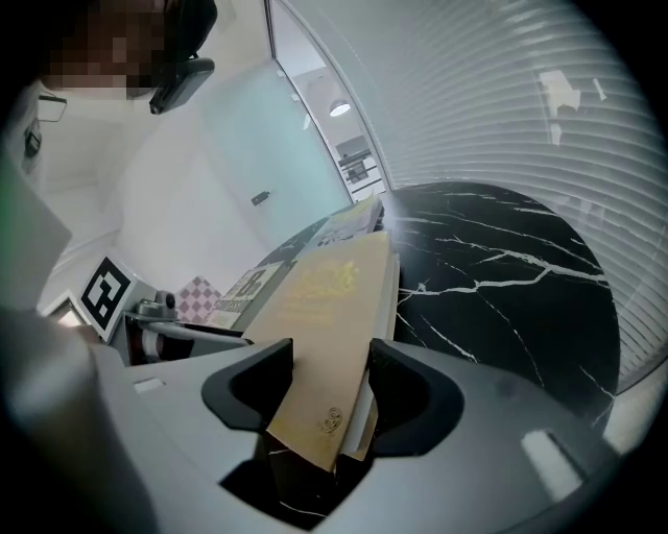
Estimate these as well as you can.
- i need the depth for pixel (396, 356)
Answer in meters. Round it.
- 0.06 m
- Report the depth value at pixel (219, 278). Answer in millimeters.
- 1673 mm
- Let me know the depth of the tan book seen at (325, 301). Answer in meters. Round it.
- 0.12 m
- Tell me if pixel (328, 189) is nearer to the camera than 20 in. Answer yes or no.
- no
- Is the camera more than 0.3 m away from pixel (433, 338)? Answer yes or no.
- no
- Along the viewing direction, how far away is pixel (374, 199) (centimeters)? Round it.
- 40 cm
